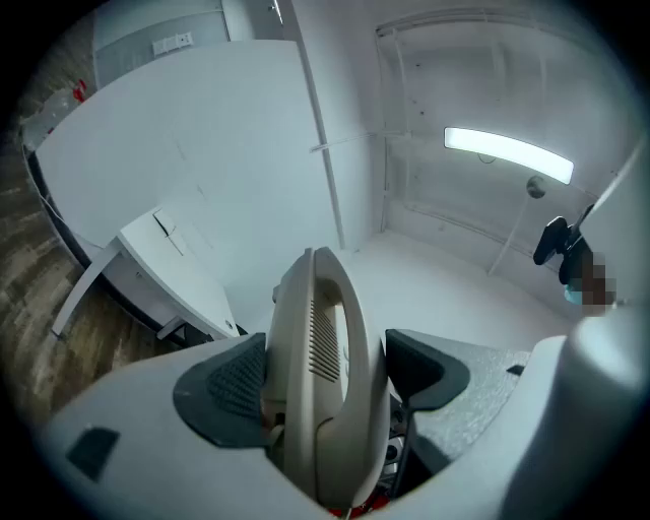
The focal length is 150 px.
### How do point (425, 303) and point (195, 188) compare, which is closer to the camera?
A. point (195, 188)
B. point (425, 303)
A.

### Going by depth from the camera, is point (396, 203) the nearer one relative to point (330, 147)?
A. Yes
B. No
B.

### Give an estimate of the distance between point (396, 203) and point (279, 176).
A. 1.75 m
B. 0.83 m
A.

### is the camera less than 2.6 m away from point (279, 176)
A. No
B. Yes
B.

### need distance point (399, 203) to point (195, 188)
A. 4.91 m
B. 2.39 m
B.

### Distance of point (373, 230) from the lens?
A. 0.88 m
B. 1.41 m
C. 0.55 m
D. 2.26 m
D.

